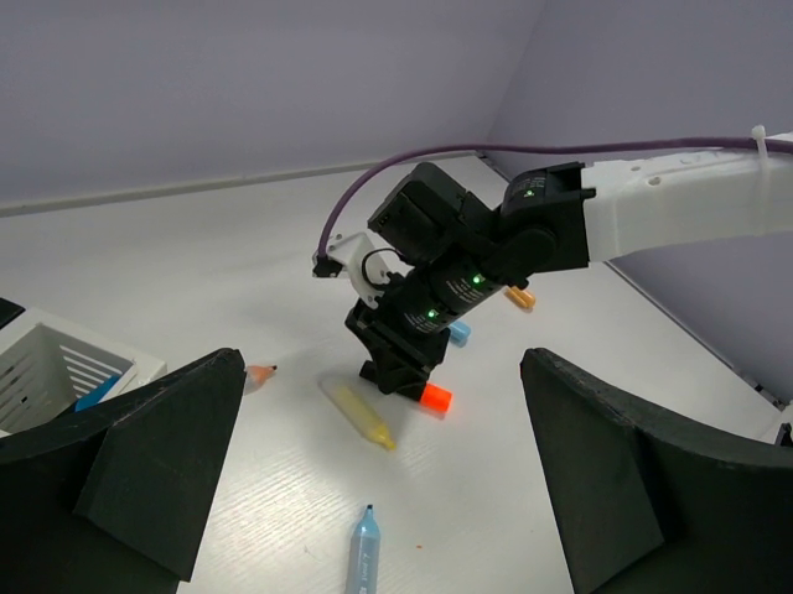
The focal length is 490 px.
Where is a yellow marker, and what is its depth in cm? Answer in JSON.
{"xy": [359, 413], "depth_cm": 49.4}
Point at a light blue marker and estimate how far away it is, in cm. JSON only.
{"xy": [364, 550], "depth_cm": 40.3}
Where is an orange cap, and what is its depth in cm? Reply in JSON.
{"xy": [436, 399], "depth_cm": 52.8}
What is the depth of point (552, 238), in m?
0.334
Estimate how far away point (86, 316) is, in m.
0.496
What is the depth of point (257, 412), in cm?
47.5
